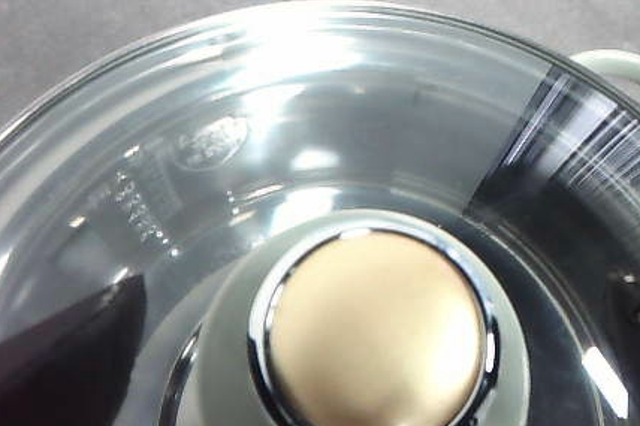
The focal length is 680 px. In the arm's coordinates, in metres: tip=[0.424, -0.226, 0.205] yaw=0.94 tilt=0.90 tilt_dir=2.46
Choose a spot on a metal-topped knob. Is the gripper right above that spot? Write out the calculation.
Metal-topped knob: at (376, 343)
Spot straight below the gripper: (377, 293)
Error right in the image ~ 0.000 m
Error up in the image ~ -0.010 m
Image right, in the arm's axes = (cos(yaw), sin(yaw)) = (cos(0.94), sin(0.94)) = (0.590, 0.808)
Image up, in the arm's axes = (-sin(yaw), cos(yaw)) = (-0.808, 0.590)
Move = error right * image right + error up * image up = 0.000 * (0.590, 0.808) + (-0.010) * (-0.808, 0.590) = (0.008, -0.006) m
New position = tip + move = (0.424, -0.226) + (0.008, -0.006) = (0.432, -0.232) m
Distance to move = sqrt(0.008**2 + (-0.006)**2) = 0.010 m
Lined up (within 0.02 m)? 0.010 < 0.02, so yes
